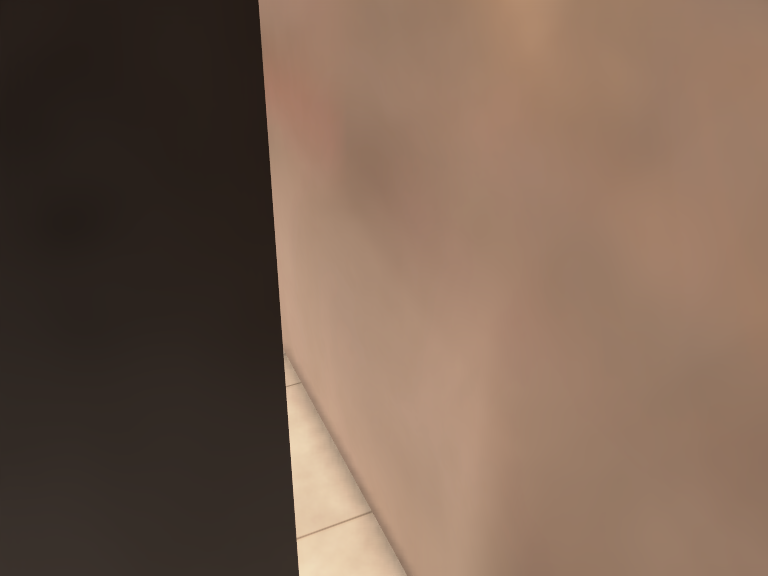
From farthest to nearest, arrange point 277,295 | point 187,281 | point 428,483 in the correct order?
point 428,483 > point 277,295 > point 187,281

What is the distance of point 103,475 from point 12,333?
0.475ft

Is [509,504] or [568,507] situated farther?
[509,504]

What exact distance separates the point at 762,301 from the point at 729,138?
0.08 m

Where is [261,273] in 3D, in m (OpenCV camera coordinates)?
(-0.086, -0.010, 0.495)

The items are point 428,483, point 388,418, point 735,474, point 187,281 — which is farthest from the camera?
point 388,418

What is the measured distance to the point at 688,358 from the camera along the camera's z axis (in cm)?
40.3

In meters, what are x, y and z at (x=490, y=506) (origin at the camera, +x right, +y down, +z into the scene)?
(0.104, 0.212, 0.682)

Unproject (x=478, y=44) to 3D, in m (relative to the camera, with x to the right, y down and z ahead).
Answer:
(0.071, -0.183, 0.528)

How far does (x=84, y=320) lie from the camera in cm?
45.5

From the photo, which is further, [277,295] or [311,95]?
[311,95]

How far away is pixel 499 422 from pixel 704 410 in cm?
24.6

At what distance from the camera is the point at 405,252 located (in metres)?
0.74

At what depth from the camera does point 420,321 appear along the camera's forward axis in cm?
73.9

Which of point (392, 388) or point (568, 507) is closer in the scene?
point (568, 507)

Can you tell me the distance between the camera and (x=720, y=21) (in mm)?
337

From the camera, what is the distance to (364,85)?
73.9 cm

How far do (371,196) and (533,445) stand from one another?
0.34m

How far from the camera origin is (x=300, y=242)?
43.19 inches

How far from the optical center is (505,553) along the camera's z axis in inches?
26.55

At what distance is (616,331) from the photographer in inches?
17.93

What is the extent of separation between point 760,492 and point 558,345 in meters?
0.17

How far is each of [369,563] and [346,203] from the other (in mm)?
507
